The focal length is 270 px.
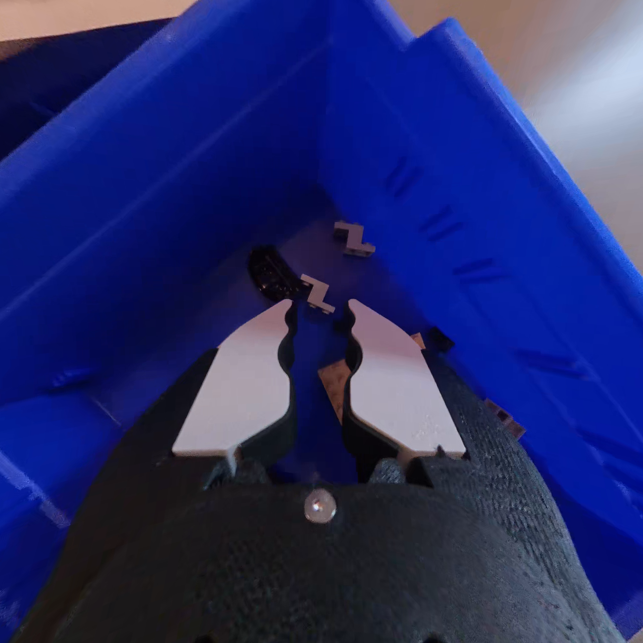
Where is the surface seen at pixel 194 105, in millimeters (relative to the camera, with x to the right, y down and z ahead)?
(-34, -57, 72)

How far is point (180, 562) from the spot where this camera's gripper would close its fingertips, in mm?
114

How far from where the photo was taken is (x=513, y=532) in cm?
5.0

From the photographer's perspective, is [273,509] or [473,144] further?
[473,144]

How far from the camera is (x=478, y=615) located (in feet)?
0.126

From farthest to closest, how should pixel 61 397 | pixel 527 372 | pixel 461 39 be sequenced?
pixel 61 397 > pixel 527 372 > pixel 461 39

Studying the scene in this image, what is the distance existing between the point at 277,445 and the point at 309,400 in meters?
0.095

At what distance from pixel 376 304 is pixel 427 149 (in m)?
0.092

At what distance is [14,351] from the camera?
0.326 ft

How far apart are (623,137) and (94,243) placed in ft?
0.945

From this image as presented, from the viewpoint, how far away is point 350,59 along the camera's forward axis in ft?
0.275

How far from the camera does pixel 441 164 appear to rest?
0.085 metres

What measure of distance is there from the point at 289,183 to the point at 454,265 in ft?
0.294

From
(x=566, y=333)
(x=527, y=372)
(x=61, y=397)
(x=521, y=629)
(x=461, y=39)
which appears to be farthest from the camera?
(x=61, y=397)

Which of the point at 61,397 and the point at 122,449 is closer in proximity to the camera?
the point at 122,449

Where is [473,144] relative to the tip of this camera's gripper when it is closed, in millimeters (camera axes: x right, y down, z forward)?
(42, -39, -71)

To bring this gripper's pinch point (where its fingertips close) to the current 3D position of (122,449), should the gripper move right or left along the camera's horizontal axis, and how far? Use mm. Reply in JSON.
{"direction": "left", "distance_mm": 46}

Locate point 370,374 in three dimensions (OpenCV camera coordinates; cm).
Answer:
(1.5, 1.7, 8.4)

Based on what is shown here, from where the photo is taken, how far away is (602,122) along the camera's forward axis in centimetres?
16.7

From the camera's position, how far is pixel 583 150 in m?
0.168

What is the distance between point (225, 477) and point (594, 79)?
28.4 cm

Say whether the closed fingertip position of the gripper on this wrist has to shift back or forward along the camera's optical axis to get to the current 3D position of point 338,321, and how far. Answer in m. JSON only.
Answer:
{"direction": "forward", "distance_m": 0.018}

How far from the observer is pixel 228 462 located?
6.2 cm

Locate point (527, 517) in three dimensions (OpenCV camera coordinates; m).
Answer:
(0.040, 0.038, 0.052)

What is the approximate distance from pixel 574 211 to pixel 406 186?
0.054m

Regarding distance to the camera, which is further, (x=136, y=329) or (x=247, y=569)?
(x=136, y=329)

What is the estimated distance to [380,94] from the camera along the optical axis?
0.085 m
